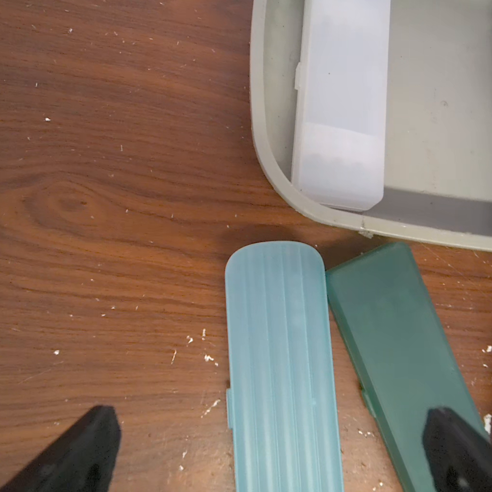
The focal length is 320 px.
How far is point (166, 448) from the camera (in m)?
0.23
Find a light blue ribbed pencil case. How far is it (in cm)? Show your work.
Location: (281, 405)
Opposite edges: (230, 374), (332, 365)
Size in the image = √((332 − 230)² + (374 − 365)²) = 102 px
Physical size ≈ 7.4 cm
Distance = focal length × physical size ÷ size in the image = 320 × 7.4 ÷ 102 = 23.2 cm
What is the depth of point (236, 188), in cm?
26.1
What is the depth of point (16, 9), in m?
0.25
